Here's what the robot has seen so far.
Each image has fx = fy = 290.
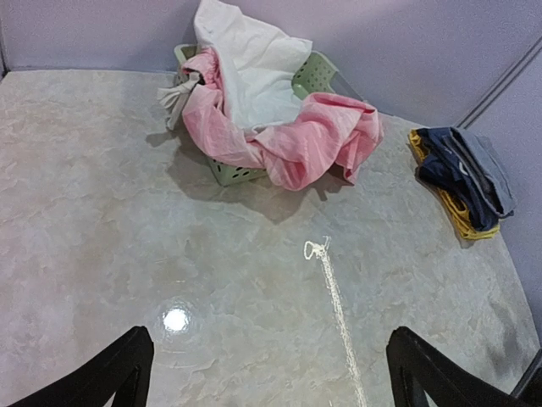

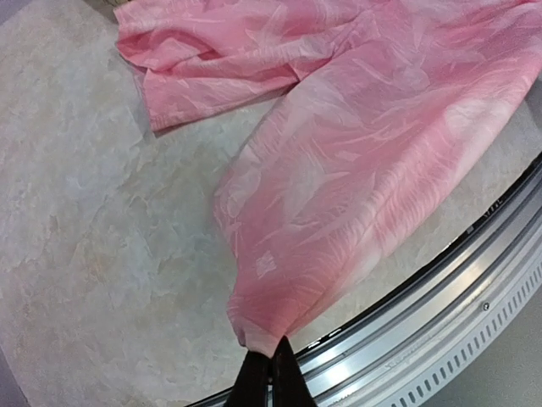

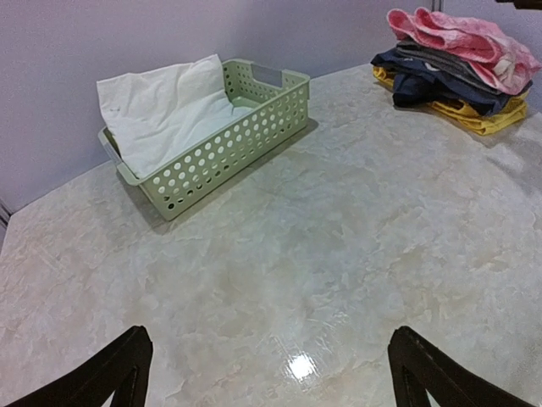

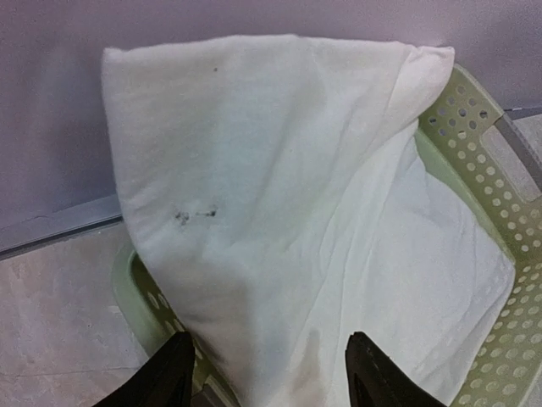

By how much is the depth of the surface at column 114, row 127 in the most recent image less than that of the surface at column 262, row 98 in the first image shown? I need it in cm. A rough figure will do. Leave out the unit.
39
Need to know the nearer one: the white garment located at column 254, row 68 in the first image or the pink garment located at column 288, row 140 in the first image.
pink garment
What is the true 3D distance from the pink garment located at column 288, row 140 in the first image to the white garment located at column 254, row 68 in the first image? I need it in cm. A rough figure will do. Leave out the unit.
22
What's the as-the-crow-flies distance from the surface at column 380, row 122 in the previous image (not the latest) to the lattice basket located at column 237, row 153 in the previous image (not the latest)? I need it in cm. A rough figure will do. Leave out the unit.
24
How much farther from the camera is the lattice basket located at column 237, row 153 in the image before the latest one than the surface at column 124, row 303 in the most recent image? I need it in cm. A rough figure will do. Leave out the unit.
28
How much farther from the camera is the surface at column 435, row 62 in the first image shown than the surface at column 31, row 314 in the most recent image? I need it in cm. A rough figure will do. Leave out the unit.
40
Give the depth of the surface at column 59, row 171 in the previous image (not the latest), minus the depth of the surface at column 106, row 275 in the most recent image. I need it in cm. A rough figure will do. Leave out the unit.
31
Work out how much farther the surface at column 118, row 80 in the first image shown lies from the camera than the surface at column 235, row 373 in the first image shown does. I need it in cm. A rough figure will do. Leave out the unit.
15
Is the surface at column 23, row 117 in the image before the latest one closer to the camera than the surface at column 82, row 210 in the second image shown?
no
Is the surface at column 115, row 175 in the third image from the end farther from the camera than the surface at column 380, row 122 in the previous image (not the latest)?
no
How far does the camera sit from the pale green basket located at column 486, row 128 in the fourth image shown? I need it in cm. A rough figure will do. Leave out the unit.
20
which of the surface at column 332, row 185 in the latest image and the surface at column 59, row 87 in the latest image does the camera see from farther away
surface at column 332, row 185 in the latest image
